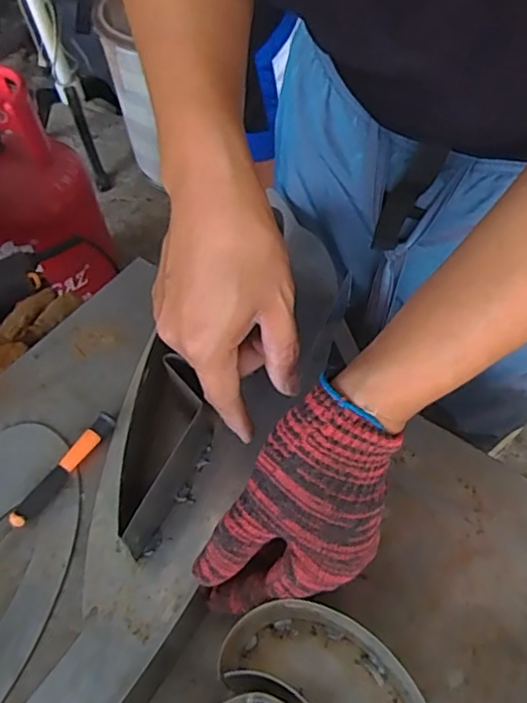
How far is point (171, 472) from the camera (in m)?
0.383
